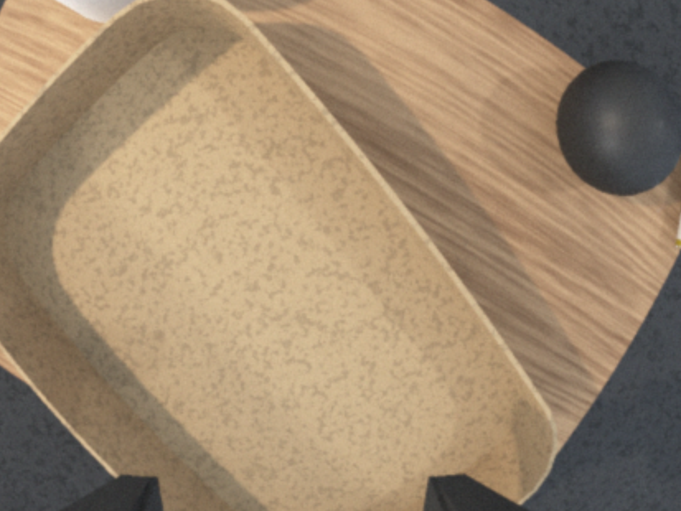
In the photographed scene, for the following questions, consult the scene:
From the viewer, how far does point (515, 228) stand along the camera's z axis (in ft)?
0.829

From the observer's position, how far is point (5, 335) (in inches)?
7.97

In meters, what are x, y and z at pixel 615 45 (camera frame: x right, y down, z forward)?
(0.160, -0.120, 0.238)

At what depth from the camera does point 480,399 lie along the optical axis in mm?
266

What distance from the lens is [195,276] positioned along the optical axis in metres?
0.247

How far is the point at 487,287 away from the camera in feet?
0.845

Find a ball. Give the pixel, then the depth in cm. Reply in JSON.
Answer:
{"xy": [620, 127], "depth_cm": 18.5}

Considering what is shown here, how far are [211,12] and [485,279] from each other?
7.45 inches

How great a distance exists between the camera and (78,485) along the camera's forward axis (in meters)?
0.271

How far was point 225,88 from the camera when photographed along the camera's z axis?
0.231 m

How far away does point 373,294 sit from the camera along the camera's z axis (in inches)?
9.93

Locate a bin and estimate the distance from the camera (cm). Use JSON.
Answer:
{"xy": [238, 305], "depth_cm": 25.0}

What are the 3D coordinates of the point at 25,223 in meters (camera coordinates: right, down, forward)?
(-0.175, -0.019, 0.237)
